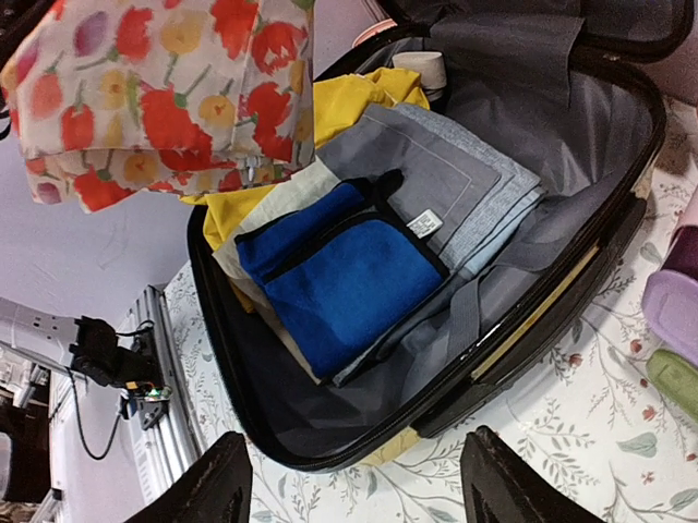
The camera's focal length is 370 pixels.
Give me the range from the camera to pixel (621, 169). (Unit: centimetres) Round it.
It's roughly 25 cm from the lens.

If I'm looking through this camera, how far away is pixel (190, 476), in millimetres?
67 mm.

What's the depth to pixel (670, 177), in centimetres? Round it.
Maybe 27 cm.

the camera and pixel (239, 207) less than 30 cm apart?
no

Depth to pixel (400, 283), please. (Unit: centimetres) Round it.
Close to 31 cm.

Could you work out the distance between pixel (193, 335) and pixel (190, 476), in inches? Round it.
I'd say 20 in.

